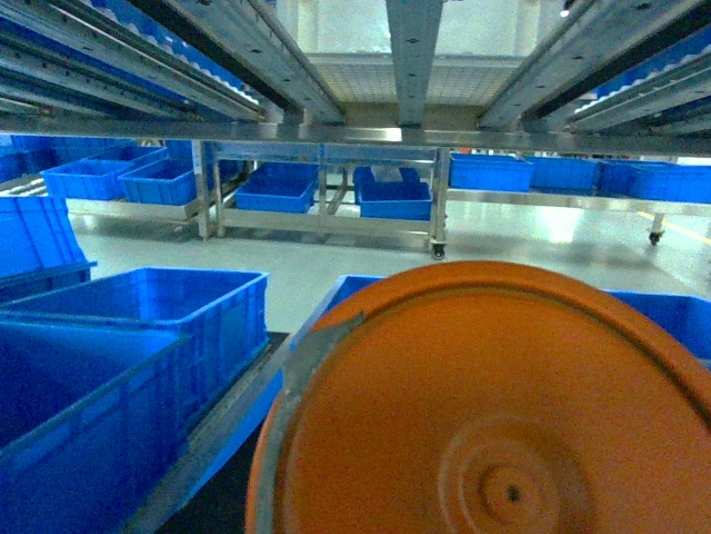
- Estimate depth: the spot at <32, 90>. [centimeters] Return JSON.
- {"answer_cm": 69.0}
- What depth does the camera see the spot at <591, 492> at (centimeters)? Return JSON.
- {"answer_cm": 12.0}
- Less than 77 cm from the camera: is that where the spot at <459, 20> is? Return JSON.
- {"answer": true}
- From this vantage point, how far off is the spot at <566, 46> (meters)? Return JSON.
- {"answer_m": 0.362}
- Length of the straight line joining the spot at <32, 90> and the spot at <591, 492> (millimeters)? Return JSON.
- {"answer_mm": 882}
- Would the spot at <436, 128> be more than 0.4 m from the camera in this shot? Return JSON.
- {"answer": true}
